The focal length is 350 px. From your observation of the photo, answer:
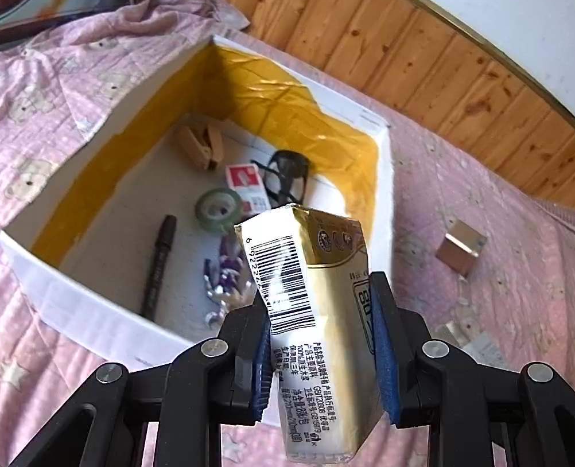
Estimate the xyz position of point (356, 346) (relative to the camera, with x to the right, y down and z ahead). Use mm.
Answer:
(18, 31, 92)

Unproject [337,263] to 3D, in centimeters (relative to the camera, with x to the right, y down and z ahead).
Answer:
(1.4, 0.8, 9.8)

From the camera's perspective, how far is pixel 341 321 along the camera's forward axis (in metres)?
0.090

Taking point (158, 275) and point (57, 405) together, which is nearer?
point (57, 405)

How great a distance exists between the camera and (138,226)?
0.309m

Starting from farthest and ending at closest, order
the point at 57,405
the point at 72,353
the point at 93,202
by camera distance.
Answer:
the point at 93,202 > the point at 72,353 > the point at 57,405

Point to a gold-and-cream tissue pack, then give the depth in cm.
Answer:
(319, 314), 9.0 cm

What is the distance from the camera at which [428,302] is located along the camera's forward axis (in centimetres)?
39.8

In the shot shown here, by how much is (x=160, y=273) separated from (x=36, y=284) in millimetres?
124

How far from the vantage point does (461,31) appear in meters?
0.518

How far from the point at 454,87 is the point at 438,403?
692 millimetres

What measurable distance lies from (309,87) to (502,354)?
0.417 metres

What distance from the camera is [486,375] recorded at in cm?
7.0

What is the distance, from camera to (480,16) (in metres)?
0.487

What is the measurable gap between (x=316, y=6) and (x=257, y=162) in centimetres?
37.6

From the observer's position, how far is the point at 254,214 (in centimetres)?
35.1

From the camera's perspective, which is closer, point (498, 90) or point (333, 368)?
point (333, 368)

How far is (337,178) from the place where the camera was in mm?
435
